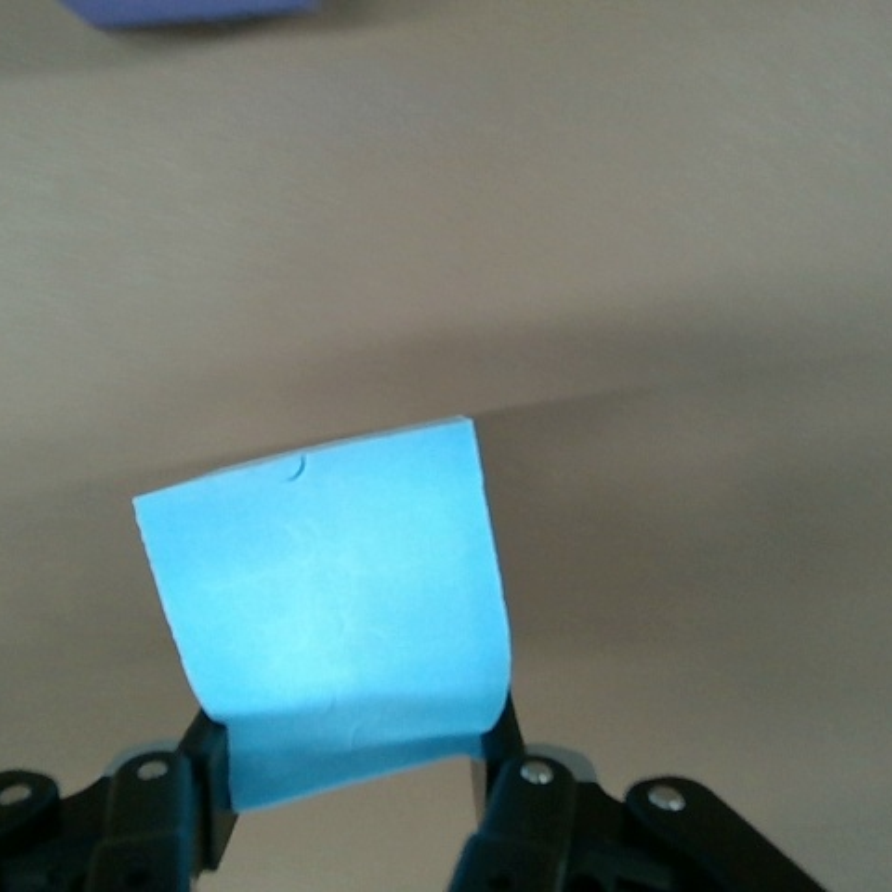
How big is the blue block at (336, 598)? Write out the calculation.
True span ≈ 6.1 cm
Endpoints: (300, 452), (380, 773)
Span in the image = √((380 − 300)² + (773 − 452)²) = 331 px
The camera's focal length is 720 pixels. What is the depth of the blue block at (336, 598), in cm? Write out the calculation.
Depth = focal length × true span ÷ span in the image = 720 × 6.1 ÷ 331 = 13.3 cm
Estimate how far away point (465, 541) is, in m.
0.127
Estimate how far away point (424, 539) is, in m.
0.127
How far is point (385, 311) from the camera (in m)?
0.202
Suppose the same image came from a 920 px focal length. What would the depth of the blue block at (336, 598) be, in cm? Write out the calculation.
Depth = focal length × true span ÷ span in the image = 920 × 6.1 ÷ 331 = 17.0 cm
